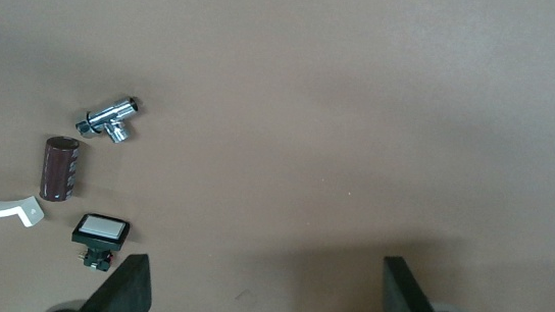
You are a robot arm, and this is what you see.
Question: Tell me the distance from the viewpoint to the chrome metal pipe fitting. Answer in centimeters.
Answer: 38.5

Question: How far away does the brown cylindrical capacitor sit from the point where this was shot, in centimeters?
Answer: 38.6

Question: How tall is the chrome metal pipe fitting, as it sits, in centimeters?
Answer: 2.1

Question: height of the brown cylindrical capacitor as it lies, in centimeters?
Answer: 2.4

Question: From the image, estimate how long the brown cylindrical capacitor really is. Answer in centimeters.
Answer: 6.7

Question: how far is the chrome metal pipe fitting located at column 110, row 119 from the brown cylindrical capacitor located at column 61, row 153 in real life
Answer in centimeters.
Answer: 5.9

